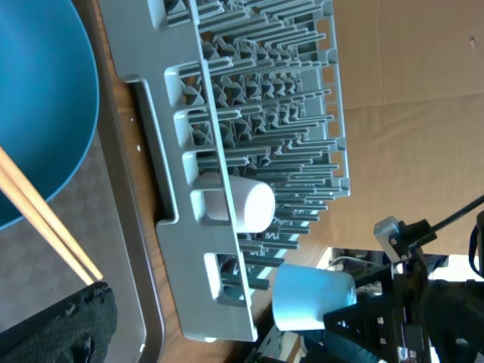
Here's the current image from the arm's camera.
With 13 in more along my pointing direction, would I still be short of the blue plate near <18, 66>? no
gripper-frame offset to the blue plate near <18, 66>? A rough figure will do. left 7 in / up 2 in / forward 7 in
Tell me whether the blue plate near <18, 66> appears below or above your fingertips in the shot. above
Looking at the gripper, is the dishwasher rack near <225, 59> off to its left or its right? left
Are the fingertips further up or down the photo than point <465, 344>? up
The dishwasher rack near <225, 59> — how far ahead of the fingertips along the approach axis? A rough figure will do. 11 in
